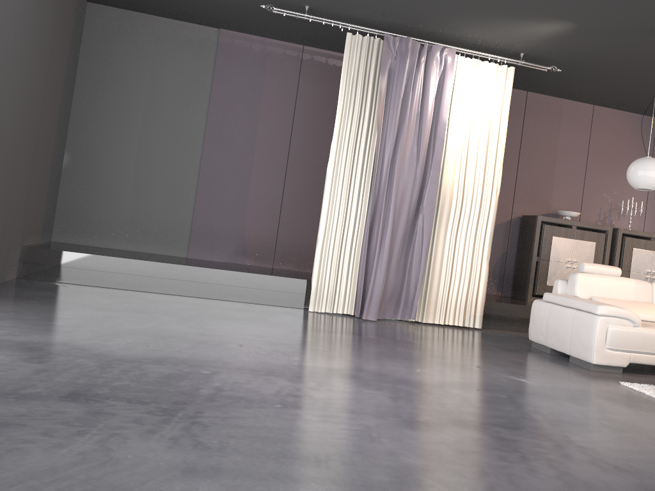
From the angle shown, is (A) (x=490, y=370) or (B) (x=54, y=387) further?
(A) (x=490, y=370)

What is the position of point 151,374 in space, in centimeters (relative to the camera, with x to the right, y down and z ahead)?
(-85, 76, 276)

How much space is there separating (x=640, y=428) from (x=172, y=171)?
5.20 meters

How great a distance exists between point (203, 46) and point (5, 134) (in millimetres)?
2732

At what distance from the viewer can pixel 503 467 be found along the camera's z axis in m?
2.17

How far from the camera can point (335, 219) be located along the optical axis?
5.71 meters

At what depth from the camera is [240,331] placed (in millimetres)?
4143

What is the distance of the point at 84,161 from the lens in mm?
6323

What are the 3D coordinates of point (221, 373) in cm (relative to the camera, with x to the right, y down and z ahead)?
(-55, 81, 295)

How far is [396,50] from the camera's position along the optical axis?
5693 millimetres

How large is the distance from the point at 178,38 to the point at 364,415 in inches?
209

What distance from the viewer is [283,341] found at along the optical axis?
3.98 meters

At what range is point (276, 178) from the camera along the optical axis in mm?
6745

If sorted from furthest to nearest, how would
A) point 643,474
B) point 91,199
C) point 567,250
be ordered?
point 567,250, point 91,199, point 643,474

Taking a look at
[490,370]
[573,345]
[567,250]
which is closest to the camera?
[490,370]

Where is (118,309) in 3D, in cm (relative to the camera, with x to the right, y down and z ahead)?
(-160, 71, 434)

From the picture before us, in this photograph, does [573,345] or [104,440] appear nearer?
[104,440]

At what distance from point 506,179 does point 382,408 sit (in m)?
5.28

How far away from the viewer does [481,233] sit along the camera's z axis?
19.8ft

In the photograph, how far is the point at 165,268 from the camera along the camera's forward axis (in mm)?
5512

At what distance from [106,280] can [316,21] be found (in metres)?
3.26

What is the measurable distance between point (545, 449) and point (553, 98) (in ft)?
19.8

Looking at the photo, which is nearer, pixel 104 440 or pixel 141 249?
pixel 104 440
